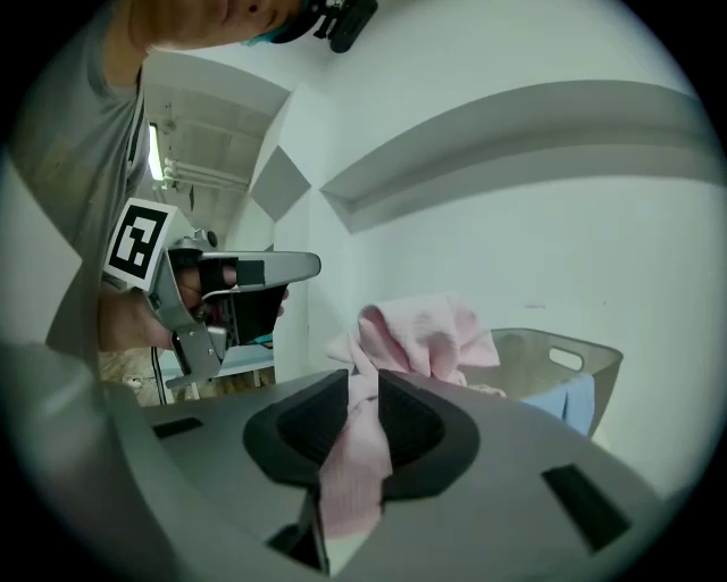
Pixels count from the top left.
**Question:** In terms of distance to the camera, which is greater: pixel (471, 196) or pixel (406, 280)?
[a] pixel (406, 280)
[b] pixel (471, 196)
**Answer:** a

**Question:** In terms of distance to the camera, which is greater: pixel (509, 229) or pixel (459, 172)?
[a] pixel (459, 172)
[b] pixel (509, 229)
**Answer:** a

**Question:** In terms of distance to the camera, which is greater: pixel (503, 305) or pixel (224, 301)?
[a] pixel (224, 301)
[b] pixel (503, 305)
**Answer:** b

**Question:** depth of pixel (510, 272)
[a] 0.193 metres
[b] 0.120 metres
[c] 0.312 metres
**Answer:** c

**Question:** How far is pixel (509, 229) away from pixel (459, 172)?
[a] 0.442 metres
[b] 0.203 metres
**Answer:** b

